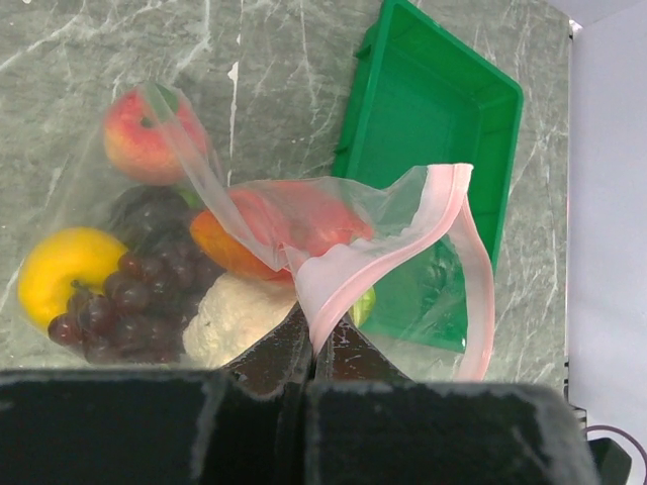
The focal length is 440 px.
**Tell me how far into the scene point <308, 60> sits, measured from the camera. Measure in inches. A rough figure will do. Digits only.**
20

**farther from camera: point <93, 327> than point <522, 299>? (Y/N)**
N

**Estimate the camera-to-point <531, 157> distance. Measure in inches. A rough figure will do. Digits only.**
27

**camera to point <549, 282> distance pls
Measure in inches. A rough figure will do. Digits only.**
28

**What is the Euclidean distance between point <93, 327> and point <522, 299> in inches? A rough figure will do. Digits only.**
24

